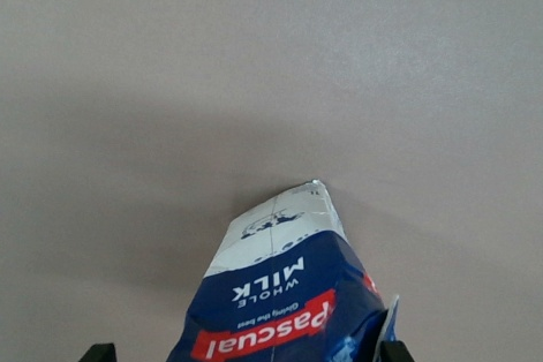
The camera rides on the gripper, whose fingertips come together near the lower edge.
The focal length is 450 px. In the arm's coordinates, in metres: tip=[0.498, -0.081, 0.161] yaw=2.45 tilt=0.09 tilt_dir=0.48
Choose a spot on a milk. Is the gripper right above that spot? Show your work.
Milk: at (276, 300)
Spot straight below the gripper: (248, 348)
Offset right in the picture ≈ 0.010 m
Offset up in the picture ≈ 0.010 m
Picture right, in the arm's axes = (cos(yaw), sin(yaw)) = (cos(2.45), sin(2.45)) = (-0.770, 0.638)
Picture up, in the arm's axes = (-sin(yaw), cos(yaw)) = (-0.638, -0.770)
Move = offset right * picture right + offset up * picture up = 0.010 * (-0.770, 0.638) + 0.010 * (-0.638, -0.770) = (-0.014, -0.001) m
Target = tip + move = (0.498, -0.081) + (-0.014, -0.001) = (0.484, -0.082) m
Length of the move = sqrt((-0.014)^2 + (-0.001)^2) = 0.014 m
Lined up (within 0.02 m)? 0.014 < 0.02, so yes
